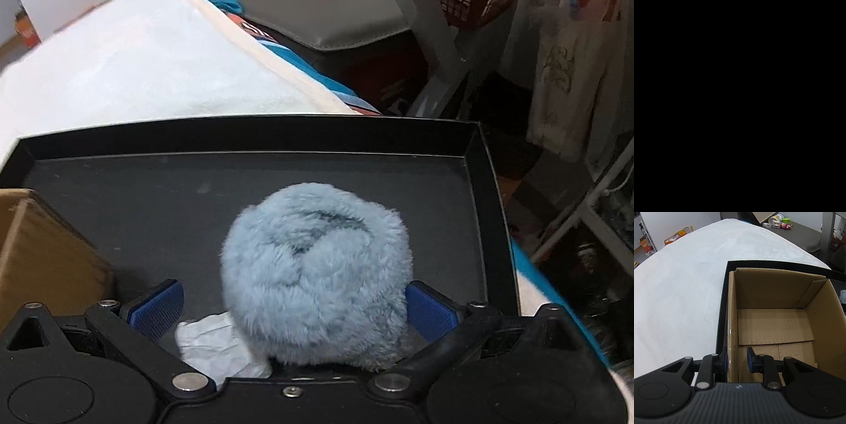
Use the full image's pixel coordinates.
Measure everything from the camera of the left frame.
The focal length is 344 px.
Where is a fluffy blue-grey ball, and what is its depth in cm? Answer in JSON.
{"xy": [316, 288], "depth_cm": 12.3}
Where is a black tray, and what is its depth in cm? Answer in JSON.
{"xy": [237, 198], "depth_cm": 23.2}
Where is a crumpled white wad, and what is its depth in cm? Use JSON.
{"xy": [214, 346], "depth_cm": 15.3}
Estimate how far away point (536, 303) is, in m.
0.163
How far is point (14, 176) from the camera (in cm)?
26.2
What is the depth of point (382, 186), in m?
0.224
